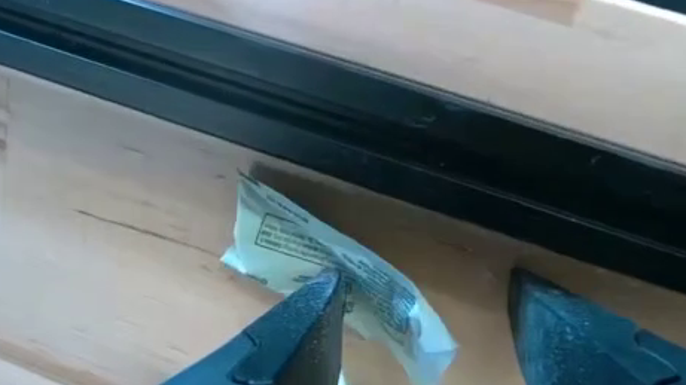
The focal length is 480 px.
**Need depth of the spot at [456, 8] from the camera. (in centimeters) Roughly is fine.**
8 cm.

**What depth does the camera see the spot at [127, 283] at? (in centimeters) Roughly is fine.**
12 cm.

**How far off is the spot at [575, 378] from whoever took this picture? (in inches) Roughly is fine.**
3 in.

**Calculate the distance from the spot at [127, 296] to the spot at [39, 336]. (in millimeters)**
32 mm.

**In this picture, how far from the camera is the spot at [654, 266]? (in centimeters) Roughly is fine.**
8 cm.

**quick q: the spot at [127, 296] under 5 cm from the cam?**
No.

